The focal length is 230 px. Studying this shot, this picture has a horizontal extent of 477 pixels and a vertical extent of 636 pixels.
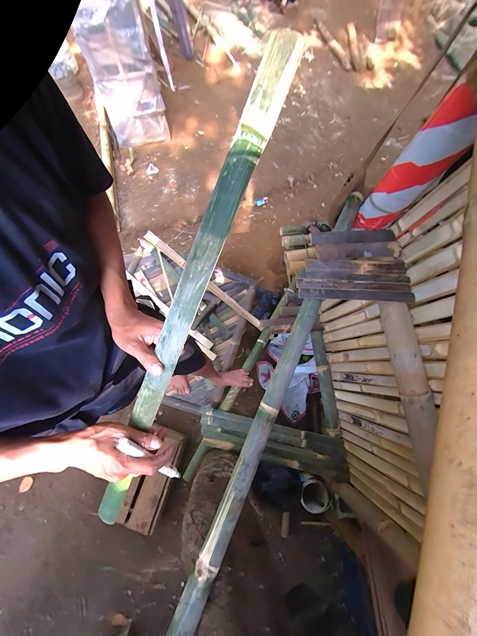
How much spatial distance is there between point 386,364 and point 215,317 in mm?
872

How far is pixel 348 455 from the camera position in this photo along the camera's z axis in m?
1.14

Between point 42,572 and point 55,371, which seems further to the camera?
point 42,572

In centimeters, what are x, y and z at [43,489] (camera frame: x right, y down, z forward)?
(-137.6, 121.2, 163.7)

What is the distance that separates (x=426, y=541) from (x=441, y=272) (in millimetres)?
658

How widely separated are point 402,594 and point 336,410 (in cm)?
73.1

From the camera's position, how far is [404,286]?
2.305ft

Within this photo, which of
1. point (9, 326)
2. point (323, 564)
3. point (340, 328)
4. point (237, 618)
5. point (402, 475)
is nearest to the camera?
point (9, 326)

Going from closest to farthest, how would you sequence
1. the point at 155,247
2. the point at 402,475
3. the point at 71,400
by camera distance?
the point at 71,400
the point at 402,475
the point at 155,247

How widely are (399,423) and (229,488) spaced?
613mm

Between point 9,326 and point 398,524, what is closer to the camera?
point 9,326

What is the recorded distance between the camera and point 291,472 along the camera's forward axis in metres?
1.47

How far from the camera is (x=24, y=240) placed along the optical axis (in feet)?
0.64

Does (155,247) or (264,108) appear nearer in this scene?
(264,108)

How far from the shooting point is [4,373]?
238 mm

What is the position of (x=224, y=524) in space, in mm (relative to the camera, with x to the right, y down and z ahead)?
(-31, 475, 531)

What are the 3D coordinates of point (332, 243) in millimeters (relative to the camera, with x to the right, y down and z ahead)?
(299, -237, 736)

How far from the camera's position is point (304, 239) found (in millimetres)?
1637

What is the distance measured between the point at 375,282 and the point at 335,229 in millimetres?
233

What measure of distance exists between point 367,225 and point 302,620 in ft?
3.81

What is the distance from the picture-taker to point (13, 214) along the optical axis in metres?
0.18

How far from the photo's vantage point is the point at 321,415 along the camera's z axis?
5.927ft

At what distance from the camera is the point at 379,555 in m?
1.03
